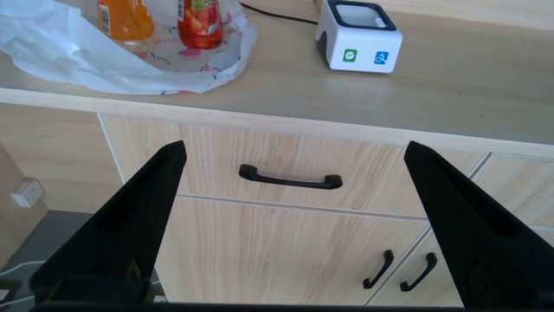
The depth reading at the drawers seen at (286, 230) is 17.4 in.
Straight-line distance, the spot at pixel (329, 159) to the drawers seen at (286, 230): 6.1 in.
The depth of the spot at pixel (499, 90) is 16.4 in.
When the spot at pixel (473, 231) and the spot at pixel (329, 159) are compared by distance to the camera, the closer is the spot at pixel (473, 231).
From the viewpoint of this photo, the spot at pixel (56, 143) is 37.6 in away.
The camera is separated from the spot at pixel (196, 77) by 12.0 in.
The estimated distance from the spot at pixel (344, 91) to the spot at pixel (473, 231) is 11.8 in.
